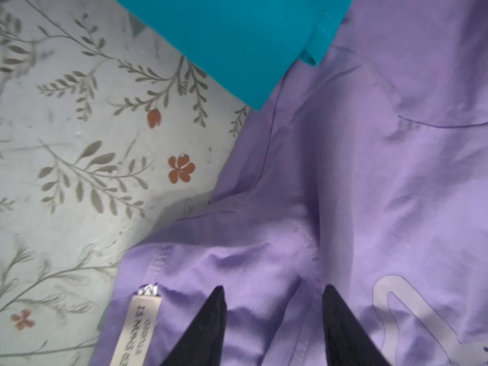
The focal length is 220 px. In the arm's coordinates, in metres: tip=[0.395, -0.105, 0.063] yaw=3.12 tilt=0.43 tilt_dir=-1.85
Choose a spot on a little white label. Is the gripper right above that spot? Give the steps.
Little white label: pixel (134, 340)
Going straight down, the gripper lands at: (263, 262)
Gap right in the image ≈ -0.081 m
Gap up in the image ≈ -0.048 m
Image right, in the arm's axes = (cos(yaw), sin(yaw)) = (cos(3.12), sin(3.12)) = (-1.000, 0.022)
Image up, in the arm's axes = (-sin(yaw), cos(yaw)) = (-0.022, -1.000)
Move = gap right × image right + gap up × image up = -0.081 × (-1.000, 0.022) + (-0.048) × (-0.022, -1.000) = (0.082, 0.046) m
New position = tip + move = (0.395, -0.105) + (0.082, 0.046) = (0.477, -0.059) m
Length of the move = √(0.082² + 0.046²) = 0.094 m
Lined up (within 0.02 m)? 0.094 ≥ 0.02, so no
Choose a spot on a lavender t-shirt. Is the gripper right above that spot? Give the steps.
Lavender t-shirt: pixel (393, 188)
Going straight down, the gripper lands at: (263, 262)
Gap right in the image ≈ 0.078 m
Gap up in the image ≈ 0.040 m
Image right, in the arm's axes = (cos(yaw), sin(yaw)) = (cos(3.12), sin(3.12)) = (-1.000, 0.022)
Image up, in the arm's axes = (-sin(yaw), cos(yaw)) = (-0.022, -1.000)
Move = gap right × image right + gap up × image up = 0.078 × (-1.000, 0.022) + 0.040 × (-0.022, -1.000) = (-0.079, -0.038) m
New position = tip + move = (0.395, -0.105) + (-0.079, -0.038) = (0.316, -0.143) m
Length of the move = √((-0.079)² + (-0.038)²) = 0.088 m
Lined up (within 0.02 m)? 0.088 ≥ 0.02, so no
